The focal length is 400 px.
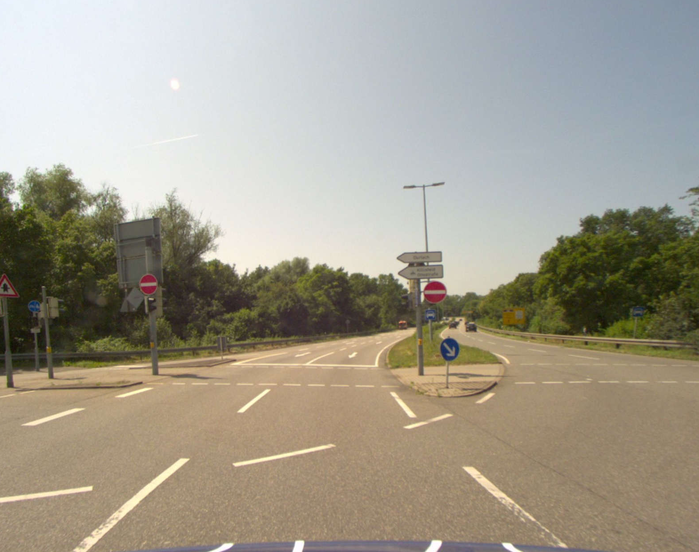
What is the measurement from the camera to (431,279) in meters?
14.1

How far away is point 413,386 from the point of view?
1224 centimetres

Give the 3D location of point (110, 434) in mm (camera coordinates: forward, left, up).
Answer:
(5978, 3985, -2610)

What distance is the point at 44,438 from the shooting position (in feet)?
18.7

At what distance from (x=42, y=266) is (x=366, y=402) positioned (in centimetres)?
2643

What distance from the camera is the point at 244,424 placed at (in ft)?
22.8

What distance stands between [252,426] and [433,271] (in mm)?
8970

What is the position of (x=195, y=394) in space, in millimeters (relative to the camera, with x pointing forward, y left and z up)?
(10150, 4200, -3178)

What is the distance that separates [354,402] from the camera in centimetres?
936

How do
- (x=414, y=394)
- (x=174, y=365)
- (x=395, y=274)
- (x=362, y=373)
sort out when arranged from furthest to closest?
(x=174, y=365) → (x=362, y=373) → (x=395, y=274) → (x=414, y=394)

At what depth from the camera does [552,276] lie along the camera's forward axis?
3771 centimetres

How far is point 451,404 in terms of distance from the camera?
30.2 ft

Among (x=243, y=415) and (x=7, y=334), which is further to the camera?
(x=7, y=334)

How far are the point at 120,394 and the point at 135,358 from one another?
49.5ft

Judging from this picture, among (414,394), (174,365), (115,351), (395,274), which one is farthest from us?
(115,351)

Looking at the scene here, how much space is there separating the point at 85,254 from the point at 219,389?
76.3ft

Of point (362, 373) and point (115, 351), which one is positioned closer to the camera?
point (362, 373)

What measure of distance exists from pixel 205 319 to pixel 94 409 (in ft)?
114

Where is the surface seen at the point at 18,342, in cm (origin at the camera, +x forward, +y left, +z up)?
(2797, 2575, -493)

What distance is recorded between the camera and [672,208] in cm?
5998

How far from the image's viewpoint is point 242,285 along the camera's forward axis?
159ft

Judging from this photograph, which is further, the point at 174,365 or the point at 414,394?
the point at 174,365

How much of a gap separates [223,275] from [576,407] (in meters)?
45.9
